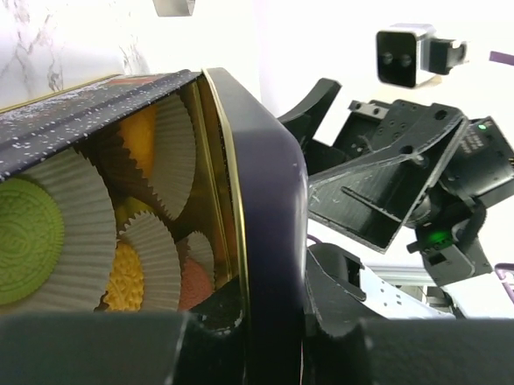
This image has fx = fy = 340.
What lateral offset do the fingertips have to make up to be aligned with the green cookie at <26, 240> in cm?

Left 9.2 cm.

